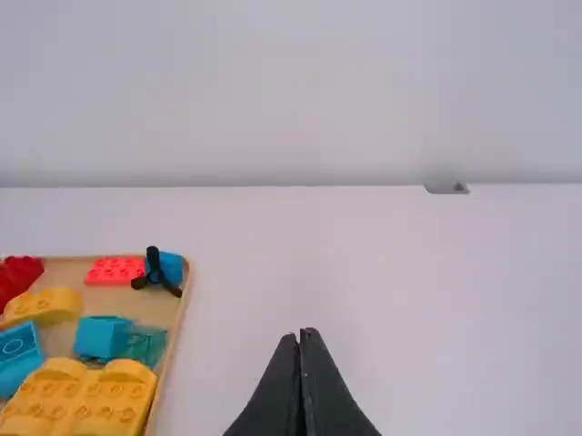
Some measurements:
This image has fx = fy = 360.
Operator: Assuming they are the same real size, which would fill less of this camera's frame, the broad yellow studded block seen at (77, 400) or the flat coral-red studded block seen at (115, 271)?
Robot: the flat coral-red studded block
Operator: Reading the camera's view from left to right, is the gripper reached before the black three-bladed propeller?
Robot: no
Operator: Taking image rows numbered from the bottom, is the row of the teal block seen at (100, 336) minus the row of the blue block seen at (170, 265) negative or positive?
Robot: negative
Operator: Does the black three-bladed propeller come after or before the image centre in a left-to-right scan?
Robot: before
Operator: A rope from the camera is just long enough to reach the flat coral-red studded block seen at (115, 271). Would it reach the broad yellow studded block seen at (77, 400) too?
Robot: yes
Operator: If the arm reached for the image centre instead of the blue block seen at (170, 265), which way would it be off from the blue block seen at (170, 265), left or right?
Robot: right
